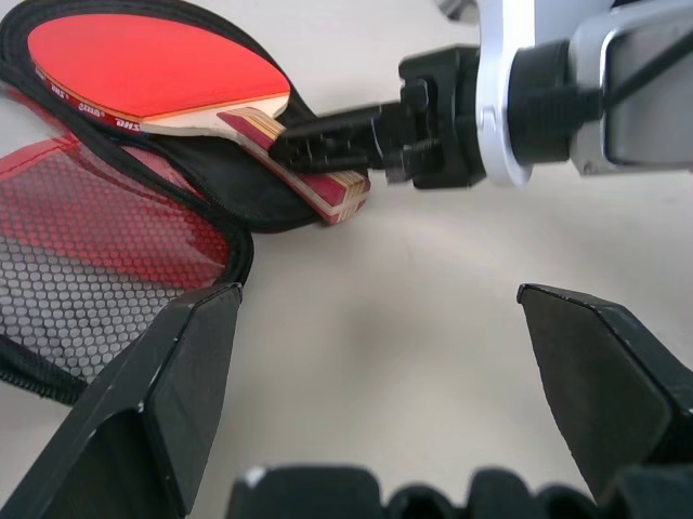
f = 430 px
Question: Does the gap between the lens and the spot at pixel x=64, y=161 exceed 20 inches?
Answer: Nope.

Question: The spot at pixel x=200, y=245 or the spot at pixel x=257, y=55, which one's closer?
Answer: The spot at pixel x=200, y=245.

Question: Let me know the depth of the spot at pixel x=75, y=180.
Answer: 7.5 inches.

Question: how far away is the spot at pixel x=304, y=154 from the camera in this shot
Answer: 8.1 inches.

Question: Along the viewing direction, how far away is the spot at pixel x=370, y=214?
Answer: 11.0 inches.

